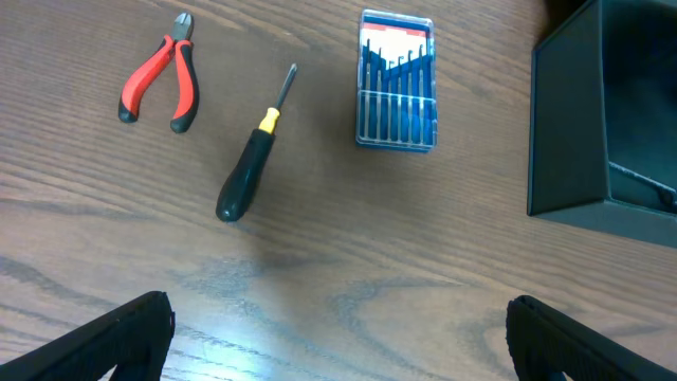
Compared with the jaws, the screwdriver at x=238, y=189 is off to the left.
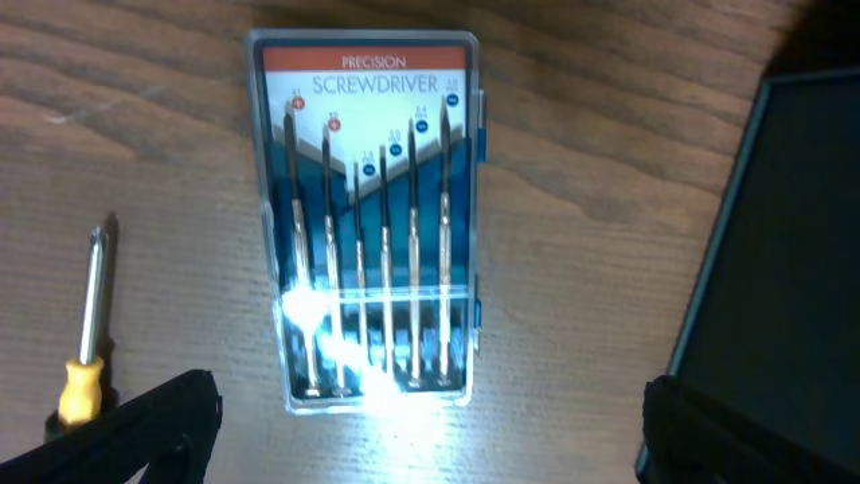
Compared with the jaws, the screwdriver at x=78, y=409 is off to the left.
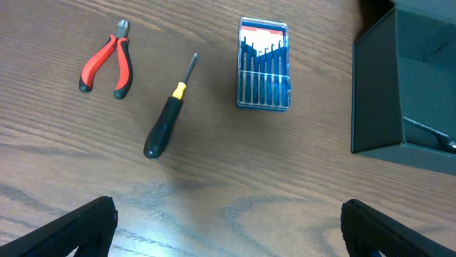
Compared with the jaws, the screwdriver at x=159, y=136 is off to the left.
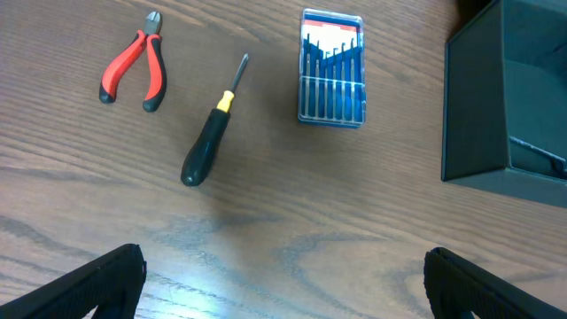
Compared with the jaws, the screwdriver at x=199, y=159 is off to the left.
